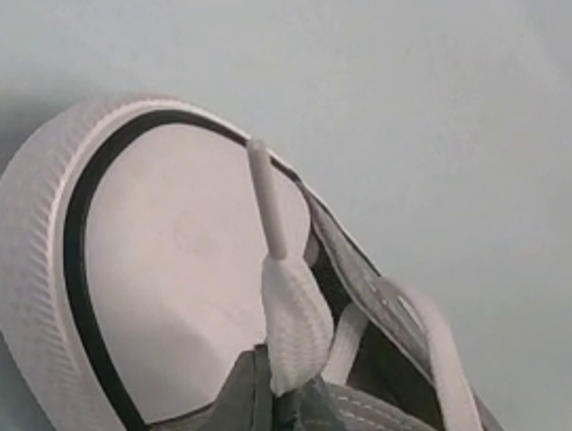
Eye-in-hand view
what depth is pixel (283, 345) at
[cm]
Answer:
13.4
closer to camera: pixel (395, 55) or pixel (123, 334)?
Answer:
pixel (123, 334)
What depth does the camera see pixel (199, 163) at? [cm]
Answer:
17.8
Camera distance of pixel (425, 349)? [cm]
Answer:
19.5
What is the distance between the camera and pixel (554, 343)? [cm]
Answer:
35.1
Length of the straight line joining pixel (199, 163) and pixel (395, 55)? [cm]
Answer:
13.5
